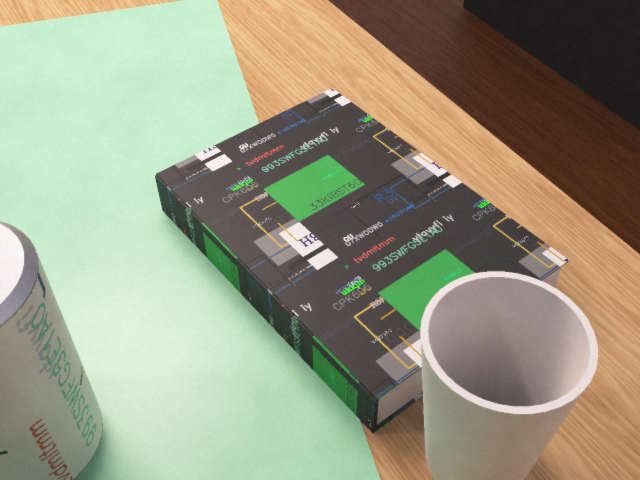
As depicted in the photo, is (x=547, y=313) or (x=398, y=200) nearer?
(x=547, y=313)

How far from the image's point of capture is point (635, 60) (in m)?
1.675

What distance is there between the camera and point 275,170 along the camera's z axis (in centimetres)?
46.2

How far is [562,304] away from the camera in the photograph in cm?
31.2

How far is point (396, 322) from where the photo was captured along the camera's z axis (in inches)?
15.11

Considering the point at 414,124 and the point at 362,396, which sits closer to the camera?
the point at 362,396

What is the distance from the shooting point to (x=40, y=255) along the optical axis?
45.8cm

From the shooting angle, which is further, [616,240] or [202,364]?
[616,240]

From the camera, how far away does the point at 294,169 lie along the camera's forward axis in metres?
0.462

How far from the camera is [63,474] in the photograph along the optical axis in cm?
34.9

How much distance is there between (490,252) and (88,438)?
0.724ft

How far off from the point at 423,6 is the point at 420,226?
181.7 centimetres

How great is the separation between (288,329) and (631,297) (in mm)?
191

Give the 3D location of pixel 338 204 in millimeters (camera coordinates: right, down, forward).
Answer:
(10, -20, 441)

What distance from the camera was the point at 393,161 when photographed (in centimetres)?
46.6

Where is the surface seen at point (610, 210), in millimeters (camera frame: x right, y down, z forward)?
(584, -59, 1574)

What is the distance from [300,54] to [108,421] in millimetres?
329
